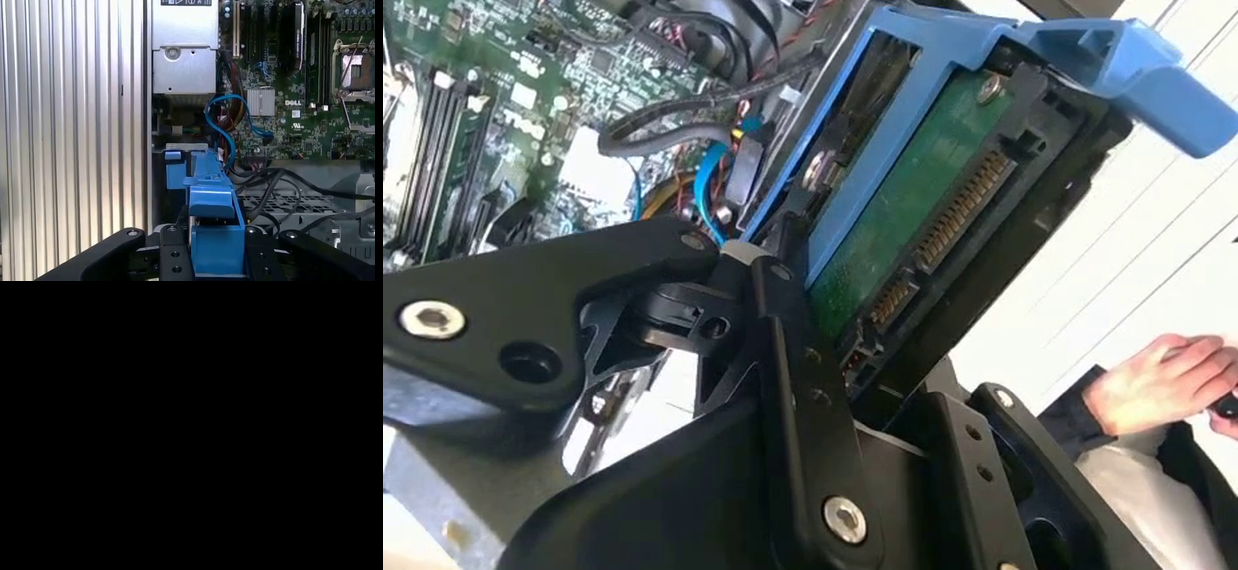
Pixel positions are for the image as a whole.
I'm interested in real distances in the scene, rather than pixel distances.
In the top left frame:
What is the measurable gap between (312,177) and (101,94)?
38.3 centimetres

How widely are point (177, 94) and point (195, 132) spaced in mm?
91

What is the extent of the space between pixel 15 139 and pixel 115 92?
0.192 m

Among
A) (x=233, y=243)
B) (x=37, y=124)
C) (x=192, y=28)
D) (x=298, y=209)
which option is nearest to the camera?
(x=233, y=243)

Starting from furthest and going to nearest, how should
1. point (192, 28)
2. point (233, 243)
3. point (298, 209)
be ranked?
point (298, 209) > point (192, 28) > point (233, 243)

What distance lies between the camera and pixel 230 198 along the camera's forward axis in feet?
0.375

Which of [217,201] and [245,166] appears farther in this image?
[245,166]

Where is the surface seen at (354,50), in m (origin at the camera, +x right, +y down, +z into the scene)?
(0.269, -0.149, 0.368)

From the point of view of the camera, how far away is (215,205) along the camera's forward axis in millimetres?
111

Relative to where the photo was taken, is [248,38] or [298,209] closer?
[298,209]

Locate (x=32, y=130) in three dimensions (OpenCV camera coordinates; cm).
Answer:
(-26.7, -2.2, 39.5)

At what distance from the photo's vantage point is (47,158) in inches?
15.49

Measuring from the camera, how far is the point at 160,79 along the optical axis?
0.753 ft

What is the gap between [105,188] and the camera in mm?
398

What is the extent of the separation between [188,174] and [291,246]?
0.150 metres

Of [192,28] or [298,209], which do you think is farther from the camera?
[298,209]

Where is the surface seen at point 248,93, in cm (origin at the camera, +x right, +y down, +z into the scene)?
(9.6, -7.8, 36.5)

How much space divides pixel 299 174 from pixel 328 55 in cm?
19.7

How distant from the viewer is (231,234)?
0.352 feet

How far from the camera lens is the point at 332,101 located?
1.226 feet

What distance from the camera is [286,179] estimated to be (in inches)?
15.23

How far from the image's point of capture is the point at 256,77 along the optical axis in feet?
1.215

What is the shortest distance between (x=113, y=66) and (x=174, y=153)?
23.4 centimetres
